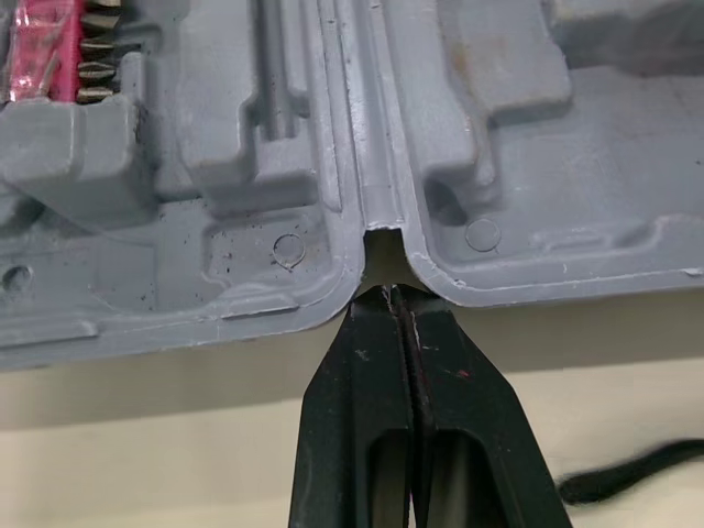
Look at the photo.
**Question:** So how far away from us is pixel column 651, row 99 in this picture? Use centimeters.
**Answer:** About 10.8 centimeters.

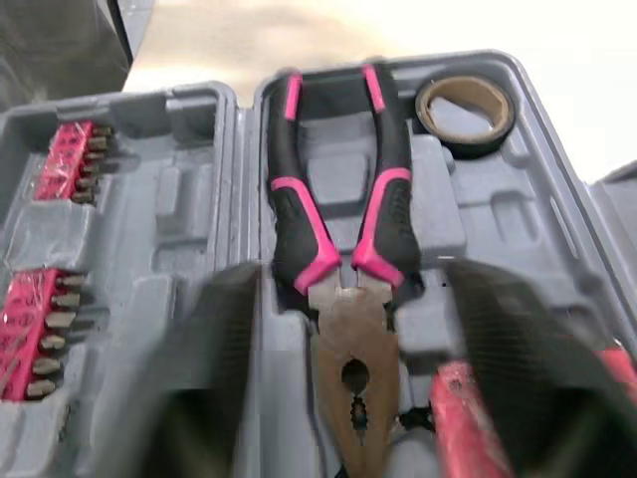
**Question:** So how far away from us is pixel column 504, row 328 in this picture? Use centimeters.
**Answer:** About 7.4 centimeters.

